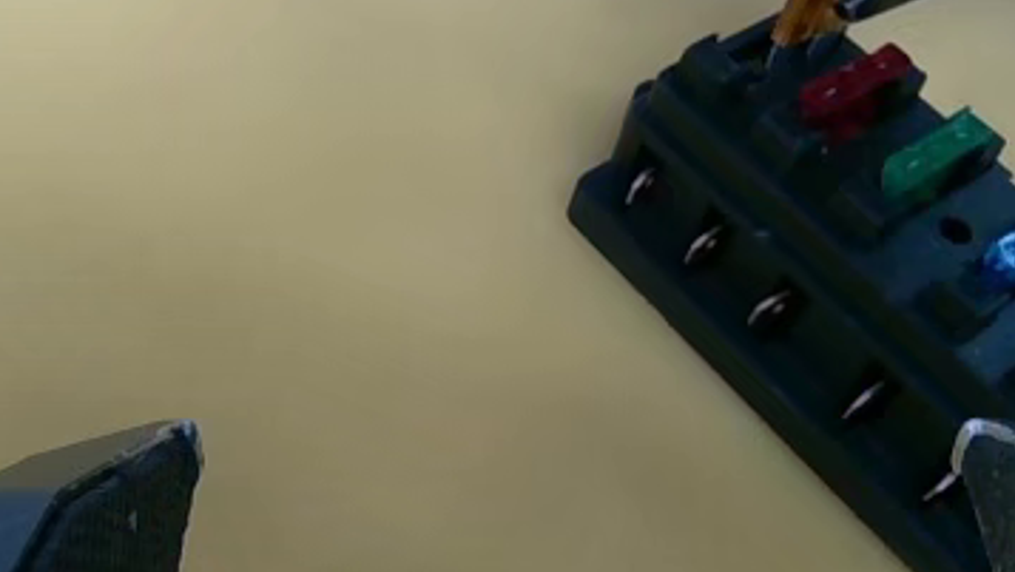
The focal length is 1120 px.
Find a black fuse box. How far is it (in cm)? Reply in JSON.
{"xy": [837, 303], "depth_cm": 14.1}
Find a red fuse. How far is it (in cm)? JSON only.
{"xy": [845, 101], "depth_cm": 14.0}
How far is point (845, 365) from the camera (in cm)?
14.5
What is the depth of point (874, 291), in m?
0.137
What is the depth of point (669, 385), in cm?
15.7
